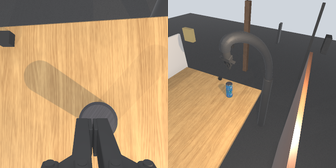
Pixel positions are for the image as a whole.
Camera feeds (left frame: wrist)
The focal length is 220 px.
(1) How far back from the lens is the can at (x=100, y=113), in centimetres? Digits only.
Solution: 29.2
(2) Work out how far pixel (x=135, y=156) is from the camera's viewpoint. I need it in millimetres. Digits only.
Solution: 408
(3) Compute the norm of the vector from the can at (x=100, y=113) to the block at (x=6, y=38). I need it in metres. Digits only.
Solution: 0.264
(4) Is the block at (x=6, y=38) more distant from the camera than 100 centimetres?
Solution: no
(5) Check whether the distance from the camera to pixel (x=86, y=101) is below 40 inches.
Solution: yes
